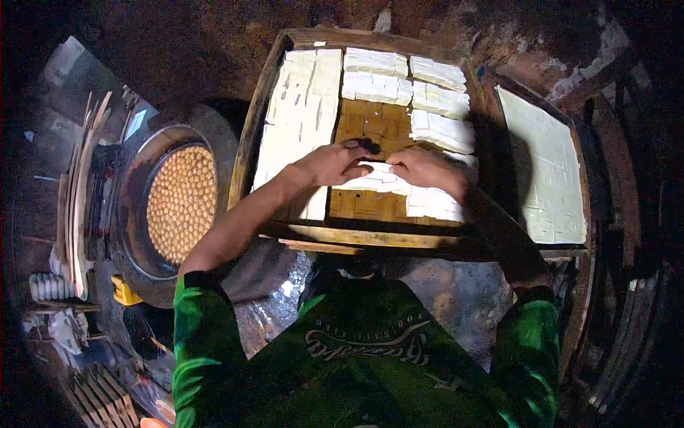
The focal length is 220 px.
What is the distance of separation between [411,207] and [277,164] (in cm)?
30.4

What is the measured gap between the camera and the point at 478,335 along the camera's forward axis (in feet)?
4.63

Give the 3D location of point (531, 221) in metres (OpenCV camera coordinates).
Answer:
(0.556, 0.013, 0.472)

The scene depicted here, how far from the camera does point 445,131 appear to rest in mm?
463

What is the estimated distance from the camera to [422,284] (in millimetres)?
1402

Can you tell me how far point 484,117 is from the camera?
1.559ft

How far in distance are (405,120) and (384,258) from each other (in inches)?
39.33

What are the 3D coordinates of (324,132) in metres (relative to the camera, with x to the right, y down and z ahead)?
(-0.042, -0.190, 0.466)

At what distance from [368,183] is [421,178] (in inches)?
4.82

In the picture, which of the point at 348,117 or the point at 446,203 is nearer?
the point at 446,203

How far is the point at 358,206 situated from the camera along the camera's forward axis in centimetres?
46.3

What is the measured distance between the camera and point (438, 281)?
143.3 centimetres

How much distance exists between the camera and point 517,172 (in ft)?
1.56

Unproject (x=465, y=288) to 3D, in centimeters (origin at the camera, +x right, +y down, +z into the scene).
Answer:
(94.1, 55.4, 144.1)

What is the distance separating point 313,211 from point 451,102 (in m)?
0.46

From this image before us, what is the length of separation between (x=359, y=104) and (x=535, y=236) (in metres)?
0.64

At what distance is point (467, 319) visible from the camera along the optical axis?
4.629 ft

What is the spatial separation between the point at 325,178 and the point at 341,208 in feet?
0.36

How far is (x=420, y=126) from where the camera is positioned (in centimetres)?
46.3
